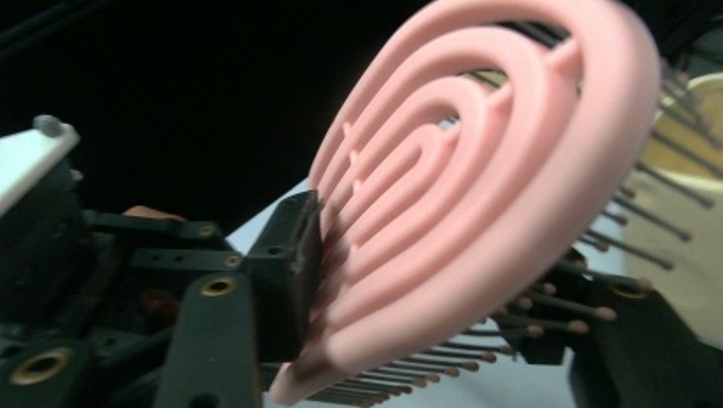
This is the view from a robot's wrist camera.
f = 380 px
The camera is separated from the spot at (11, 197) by 12 centimetres.
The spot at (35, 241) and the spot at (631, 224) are 25 centimetres apart.
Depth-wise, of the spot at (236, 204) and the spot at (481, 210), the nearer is the spot at (481, 210).
